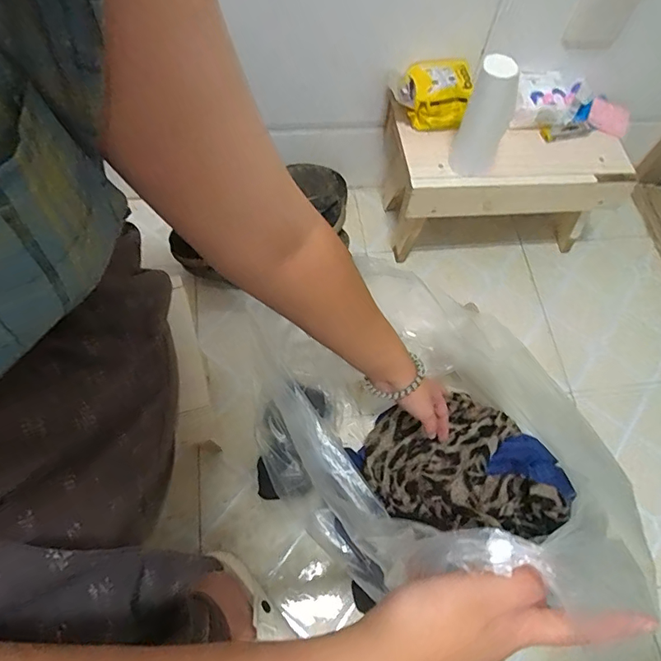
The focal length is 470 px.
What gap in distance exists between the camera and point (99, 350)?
1.037 feet

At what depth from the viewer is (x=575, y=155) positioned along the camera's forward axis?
714mm

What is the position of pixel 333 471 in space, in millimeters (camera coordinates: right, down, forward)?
(5, 162, 532)

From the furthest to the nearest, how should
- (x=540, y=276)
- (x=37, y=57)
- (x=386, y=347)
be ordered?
1. (x=540, y=276)
2. (x=386, y=347)
3. (x=37, y=57)

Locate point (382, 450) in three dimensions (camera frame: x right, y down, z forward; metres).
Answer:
(0.075, 0.172, 0.658)

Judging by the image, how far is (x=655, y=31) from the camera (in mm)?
906

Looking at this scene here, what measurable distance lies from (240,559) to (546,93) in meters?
0.78

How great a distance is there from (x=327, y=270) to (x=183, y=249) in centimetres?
45.2

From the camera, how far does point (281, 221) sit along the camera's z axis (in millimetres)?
319

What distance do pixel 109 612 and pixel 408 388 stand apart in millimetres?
341

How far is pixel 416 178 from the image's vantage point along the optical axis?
66.3 centimetres

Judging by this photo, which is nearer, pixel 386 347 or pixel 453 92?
pixel 386 347

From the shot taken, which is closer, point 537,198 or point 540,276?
point 537,198

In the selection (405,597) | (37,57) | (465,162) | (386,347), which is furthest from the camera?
(465,162)

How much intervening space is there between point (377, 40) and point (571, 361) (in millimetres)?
631

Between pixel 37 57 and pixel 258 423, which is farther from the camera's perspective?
pixel 258 423

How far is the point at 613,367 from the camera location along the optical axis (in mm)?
780

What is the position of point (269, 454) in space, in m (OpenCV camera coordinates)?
(-0.075, 0.155, 0.582)

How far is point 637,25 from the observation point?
941mm

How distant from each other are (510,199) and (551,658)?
0.64 m

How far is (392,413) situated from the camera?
68.9 centimetres

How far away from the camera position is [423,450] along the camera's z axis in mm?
641

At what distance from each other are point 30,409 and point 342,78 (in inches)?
30.88
